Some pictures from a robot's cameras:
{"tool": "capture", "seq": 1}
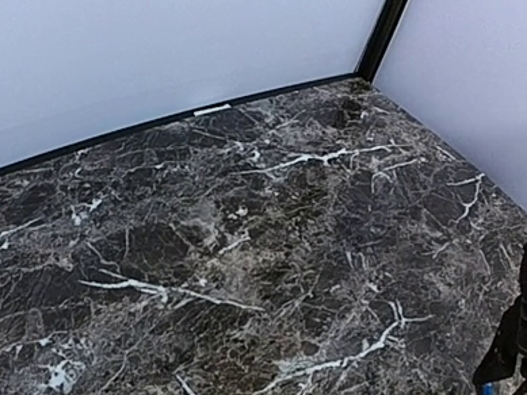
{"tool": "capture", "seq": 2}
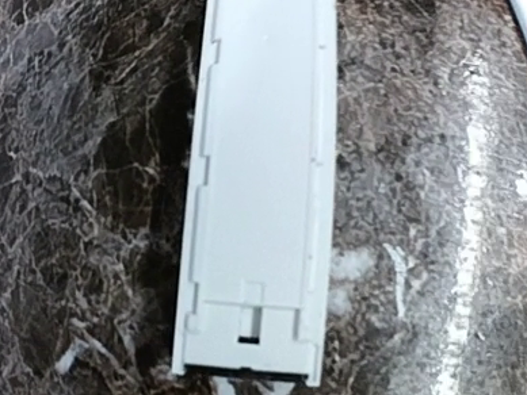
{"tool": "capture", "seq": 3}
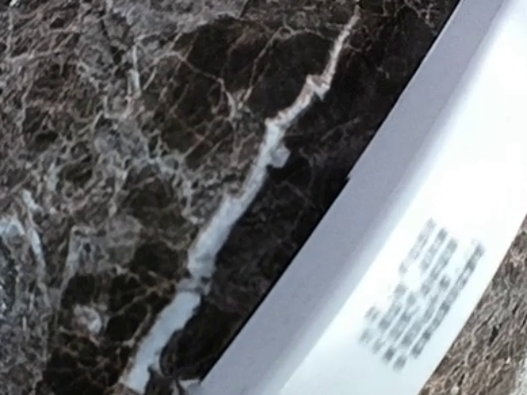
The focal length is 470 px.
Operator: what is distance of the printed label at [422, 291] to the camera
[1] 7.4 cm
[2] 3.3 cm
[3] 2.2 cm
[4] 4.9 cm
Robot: 1
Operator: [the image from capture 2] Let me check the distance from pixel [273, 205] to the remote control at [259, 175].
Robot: 0.6 cm
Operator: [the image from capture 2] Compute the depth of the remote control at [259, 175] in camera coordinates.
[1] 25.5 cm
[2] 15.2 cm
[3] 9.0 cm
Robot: 3
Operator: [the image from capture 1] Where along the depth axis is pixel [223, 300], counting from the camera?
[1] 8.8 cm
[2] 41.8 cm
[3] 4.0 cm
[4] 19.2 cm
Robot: 2
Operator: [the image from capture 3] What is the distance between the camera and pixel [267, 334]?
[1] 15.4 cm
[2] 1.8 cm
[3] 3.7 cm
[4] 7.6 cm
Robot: 4
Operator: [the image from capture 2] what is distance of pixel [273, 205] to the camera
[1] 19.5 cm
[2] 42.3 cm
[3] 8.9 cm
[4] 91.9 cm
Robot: 3
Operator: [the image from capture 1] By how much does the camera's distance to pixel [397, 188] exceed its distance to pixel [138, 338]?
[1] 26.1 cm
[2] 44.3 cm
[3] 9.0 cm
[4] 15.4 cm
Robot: 1
